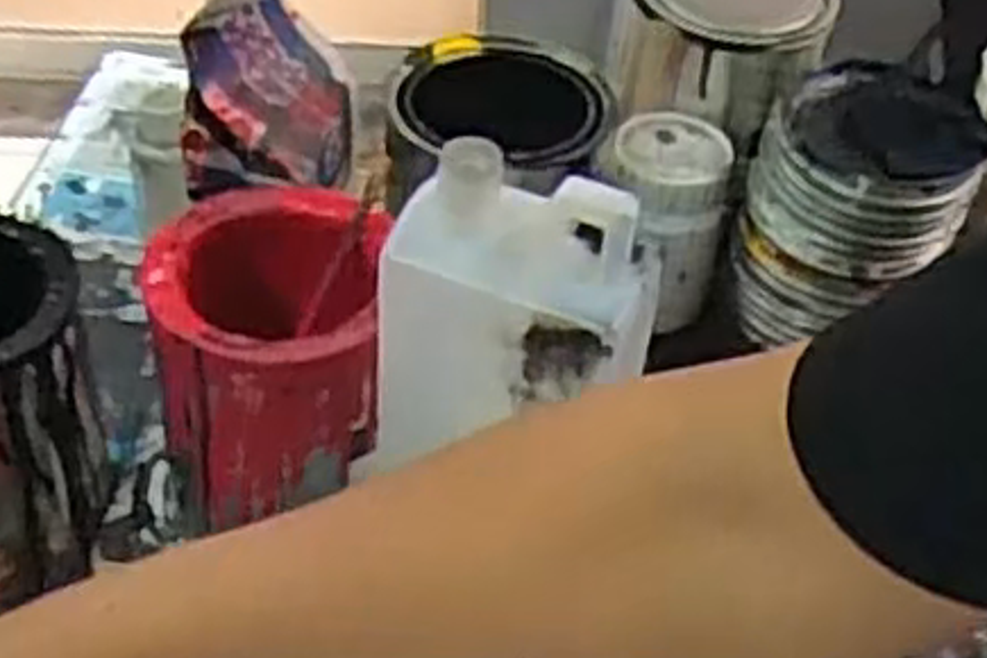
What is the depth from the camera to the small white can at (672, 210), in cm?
76.0
